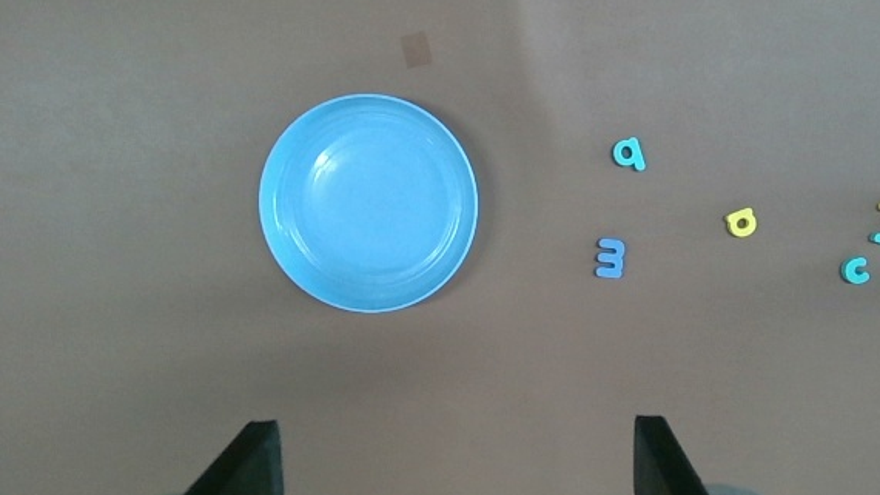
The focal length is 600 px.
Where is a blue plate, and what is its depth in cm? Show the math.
Position in the image: (367, 182)
Edges: (368, 94), (368, 312)
Apparent span = 312 − 94 = 218 px
Real span ≈ 19.8 cm
Depth = focal length × real span ÷ apparent span = 600 × 19.8 ÷ 218 = 54.5 cm
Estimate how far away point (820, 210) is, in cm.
56.0
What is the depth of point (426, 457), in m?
0.58
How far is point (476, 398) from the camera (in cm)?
57.9
